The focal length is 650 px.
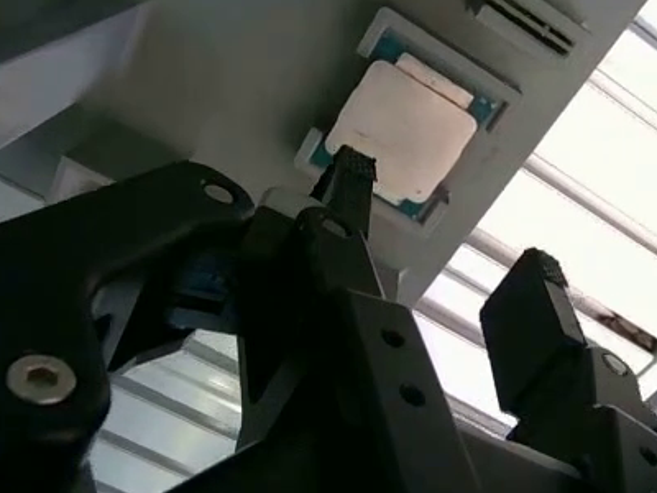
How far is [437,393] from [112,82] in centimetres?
20.2

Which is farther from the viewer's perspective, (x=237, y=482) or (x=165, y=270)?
(x=165, y=270)

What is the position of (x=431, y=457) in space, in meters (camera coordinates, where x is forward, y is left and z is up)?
(0.071, -0.011, -0.024)

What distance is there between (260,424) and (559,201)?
0.616 ft

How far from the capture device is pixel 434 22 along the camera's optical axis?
0.218 meters

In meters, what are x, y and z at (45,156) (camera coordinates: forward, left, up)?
(0.266, 0.110, 0.035)

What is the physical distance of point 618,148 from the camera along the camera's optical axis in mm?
238

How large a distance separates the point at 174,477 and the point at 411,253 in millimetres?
190

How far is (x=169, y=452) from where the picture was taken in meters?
0.346

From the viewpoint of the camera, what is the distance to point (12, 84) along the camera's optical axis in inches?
6.51

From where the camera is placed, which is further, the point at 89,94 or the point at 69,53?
the point at 89,94

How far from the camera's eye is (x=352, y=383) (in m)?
0.081

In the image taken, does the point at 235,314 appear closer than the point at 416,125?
Yes

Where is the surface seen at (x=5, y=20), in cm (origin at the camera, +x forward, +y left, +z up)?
(24.0, 11.2, 7.9)

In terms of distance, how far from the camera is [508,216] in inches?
10.10

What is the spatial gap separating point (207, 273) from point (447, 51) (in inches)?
5.45

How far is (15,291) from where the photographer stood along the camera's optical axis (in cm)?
7.7

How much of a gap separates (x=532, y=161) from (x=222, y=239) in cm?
17.0

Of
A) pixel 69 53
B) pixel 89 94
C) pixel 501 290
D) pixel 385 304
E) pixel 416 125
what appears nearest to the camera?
pixel 385 304

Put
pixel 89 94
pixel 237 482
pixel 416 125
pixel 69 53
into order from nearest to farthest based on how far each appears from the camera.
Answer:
pixel 237 482 < pixel 69 53 < pixel 416 125 < pixel 89 94

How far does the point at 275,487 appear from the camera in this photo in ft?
0.235

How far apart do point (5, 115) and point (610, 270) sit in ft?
0.732

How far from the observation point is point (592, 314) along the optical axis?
0.917ft
